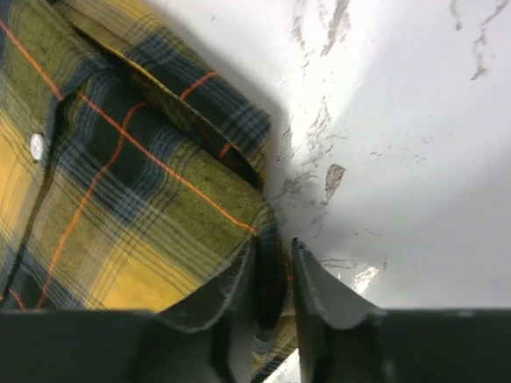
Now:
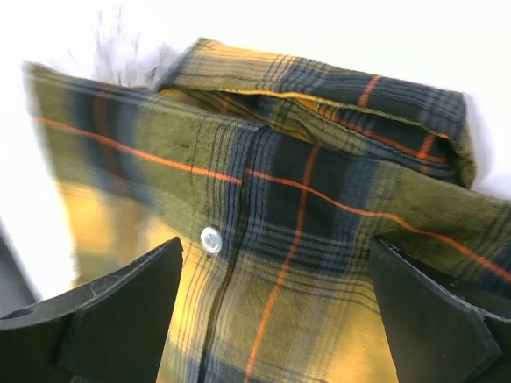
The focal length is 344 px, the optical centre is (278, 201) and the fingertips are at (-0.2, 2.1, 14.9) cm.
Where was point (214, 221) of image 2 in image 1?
[42, 129]
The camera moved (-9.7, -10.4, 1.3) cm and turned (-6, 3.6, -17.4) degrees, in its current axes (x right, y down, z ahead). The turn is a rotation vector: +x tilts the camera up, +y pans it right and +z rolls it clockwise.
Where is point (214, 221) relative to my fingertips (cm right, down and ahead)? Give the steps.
Same point in image 1: (42, 129)
Lens distortion: small
Corrected for the turn = (42, 129) rotated by (6, -3.6, 17.4) degrees = (40, 9)
Shift in y = 9 - 221 = -212 px
Pixels from centre = 9 - 201 = -192 px
Depth = (focal length × move down - pixels from centre × move ahead) / shift = (344 × (-10.4) - (-192) × 1.3) / (-212) = (-3577.6 - (-249.6)) / (-212) = -3328 / (-212) = 15.7 cm
Right of the camera = (x - centre x) × depth / focal length = (214 - 278) × 15.7 / 344 = -2.9 cm
Down from the camera = (y - centre y) × depth / focal length = (221 - 201) × 15.7 / 344 = 0.9 cm
Offset = (right, down, depth) - fingertips = (-2.9, 0.9, 15.7) - (-0.2, 2.1, 14.9) = (-2.7, -1.2, 0.8) cm
Would closing now pinch that exact spot? maybe
